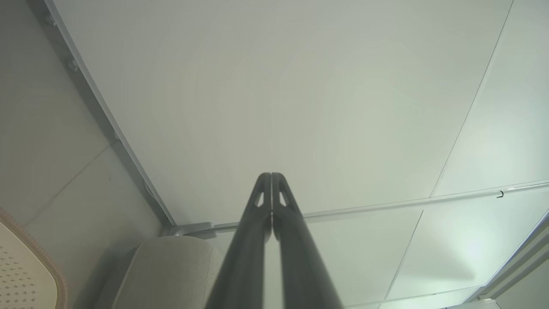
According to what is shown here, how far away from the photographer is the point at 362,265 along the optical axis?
1244 mm

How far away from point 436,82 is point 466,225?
88.4 centimetres

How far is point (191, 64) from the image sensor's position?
55.6 cm

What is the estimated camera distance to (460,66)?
0.61 metres

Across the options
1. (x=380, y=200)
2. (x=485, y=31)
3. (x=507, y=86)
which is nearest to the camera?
(x=485, y=31)

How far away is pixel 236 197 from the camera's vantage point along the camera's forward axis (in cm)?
87.0

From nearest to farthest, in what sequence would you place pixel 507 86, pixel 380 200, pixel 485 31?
pixel 485 31 → pixel 507 86 → pixel 380 200

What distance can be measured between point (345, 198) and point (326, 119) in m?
0.40

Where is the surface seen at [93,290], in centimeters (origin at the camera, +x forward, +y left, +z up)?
(55.9, 51.3, -35.7)

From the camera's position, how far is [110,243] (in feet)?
2.12

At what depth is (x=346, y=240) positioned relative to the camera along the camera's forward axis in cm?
108.5

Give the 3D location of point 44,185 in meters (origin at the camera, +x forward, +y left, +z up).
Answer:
(0.469, 0.549, -0.051)

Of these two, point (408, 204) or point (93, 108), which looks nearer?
point (93, 108)

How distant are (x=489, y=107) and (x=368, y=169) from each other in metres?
0.45

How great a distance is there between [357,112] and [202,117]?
496mm

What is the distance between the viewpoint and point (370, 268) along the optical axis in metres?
1.27

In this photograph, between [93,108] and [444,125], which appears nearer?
[93,108]

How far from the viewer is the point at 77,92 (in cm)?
59.1

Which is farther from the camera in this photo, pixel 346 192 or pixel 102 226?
pixel 346 192

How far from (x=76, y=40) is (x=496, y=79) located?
123.1 cm

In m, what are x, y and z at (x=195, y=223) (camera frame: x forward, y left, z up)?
(0.954, 0.363, -0.273)

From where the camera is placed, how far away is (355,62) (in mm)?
586

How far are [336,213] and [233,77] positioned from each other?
0.72m
